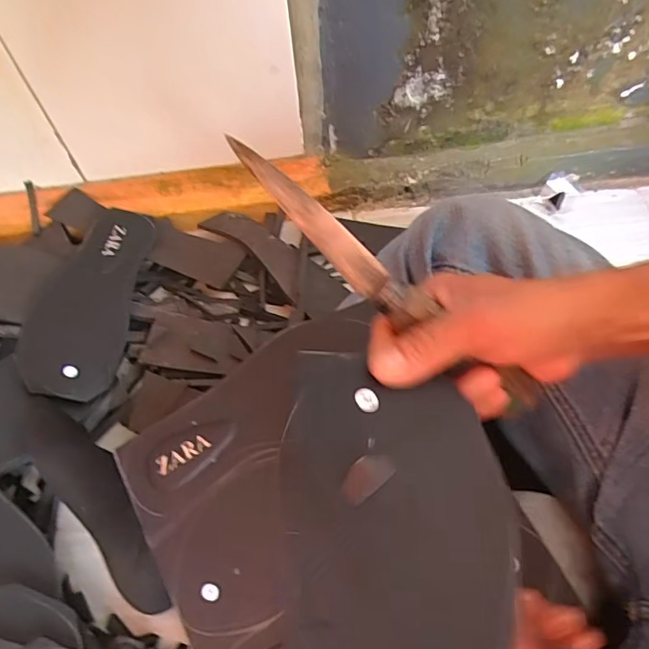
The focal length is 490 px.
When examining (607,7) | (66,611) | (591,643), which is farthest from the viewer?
(607,7)

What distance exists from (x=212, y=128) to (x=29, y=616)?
1.755 feet

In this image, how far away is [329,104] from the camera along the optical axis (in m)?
0.622

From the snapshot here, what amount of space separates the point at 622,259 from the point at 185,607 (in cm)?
63.7

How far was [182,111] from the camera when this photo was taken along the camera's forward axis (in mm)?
598

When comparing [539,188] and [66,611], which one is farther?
[539,188]

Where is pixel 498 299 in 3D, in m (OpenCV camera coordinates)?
(0.088, -0.013, 0.249)

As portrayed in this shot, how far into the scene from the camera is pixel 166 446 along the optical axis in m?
0.404

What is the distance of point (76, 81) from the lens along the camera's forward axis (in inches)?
21.58

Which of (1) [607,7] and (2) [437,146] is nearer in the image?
(1) [607,7]

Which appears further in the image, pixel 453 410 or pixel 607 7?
pixel 607 7

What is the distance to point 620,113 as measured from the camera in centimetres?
66.9

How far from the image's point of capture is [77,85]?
0.553 meters

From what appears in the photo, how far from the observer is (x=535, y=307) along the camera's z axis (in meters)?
0.247

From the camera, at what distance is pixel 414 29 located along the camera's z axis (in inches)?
22.04

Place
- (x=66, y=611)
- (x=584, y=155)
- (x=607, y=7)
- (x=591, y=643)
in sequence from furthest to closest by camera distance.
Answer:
1. (x=584, y=155)
2. (x=607, y=7)
3. (x=66, y=611)
4. (x=591, y=643)

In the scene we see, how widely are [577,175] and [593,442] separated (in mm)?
466

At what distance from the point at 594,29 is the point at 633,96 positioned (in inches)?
5.13

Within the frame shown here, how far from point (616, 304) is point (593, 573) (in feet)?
0.762

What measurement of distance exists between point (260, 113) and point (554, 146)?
1.330 ft

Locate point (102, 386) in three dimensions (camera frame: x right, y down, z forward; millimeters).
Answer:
(-233, 65, 516)

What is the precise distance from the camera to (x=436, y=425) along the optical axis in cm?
23.8

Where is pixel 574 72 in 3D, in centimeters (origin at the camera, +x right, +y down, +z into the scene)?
(31.2, -31.6, 61.5)
